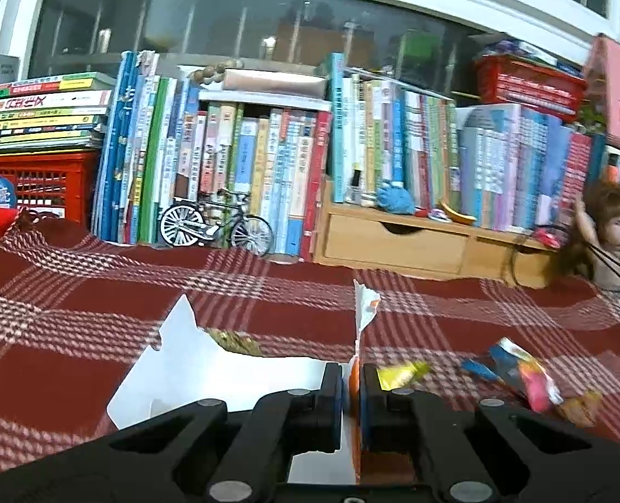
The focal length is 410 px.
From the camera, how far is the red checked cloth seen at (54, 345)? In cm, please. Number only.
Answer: 28.9
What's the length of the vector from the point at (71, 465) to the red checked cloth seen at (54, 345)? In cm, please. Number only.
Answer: 28.9
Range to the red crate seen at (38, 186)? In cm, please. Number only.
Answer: 54.2
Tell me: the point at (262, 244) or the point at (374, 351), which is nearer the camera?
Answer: point at (374, 351)
